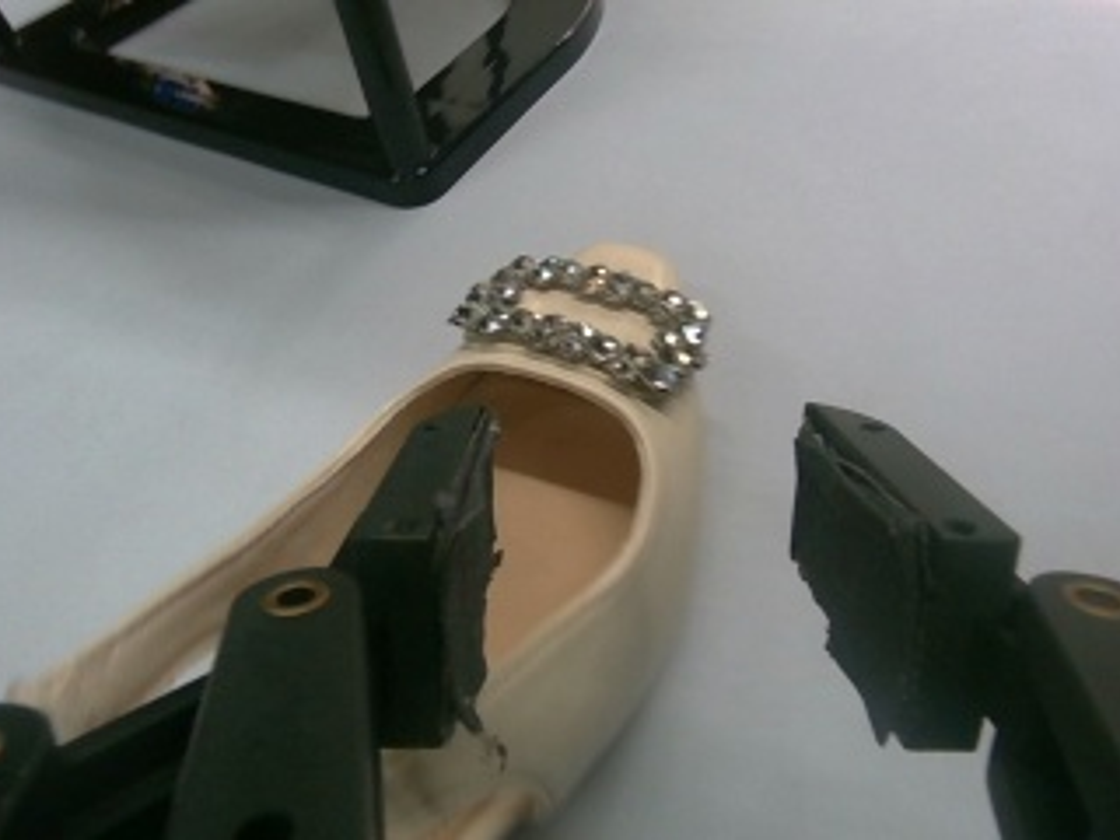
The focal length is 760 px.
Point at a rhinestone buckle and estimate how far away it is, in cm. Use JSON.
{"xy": [649, 372], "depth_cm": 16.4}
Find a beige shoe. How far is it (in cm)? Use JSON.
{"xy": [589, 393], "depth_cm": 16.0}
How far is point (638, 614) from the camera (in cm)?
13.4
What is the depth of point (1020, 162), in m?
0.263
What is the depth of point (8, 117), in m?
0.343
